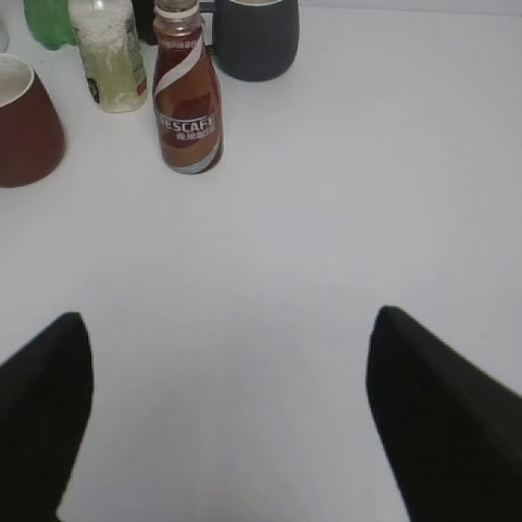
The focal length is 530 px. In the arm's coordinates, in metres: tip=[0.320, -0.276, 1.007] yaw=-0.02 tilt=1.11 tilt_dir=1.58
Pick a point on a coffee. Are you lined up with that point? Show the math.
Coffee: pixel (188, 110)
Where the gripper would land if it went straight down: below the image
Offset right in the image ~ -0.037 m
Offset up in the image ~ 0.284 m
Image right, in the arm's axes = (cos(yaw), sin(yaw)) = (cos(-0.02), sin(-0.02)) = (1.000, -0.020)
Image up, in the arm's axes = (-sin(yaw), cos(yaw)) = (0.020, 1.000)
Move = offset right * image right + offset up * image up = -0.037 * (1.000, -0.020) + 0.284 * (0.020, 1.000) = (-0.031, 0.285) m
Target = tip + move = (0.320, -0.276) + (-0.031, 0.285) = (0.289, 0.009) m
Length of the move = sqrt((-0.031)**2 + 0.285**2) = 0.287 m
Lined up (within 0.02 m)? 0.287 >= 0.02, so no
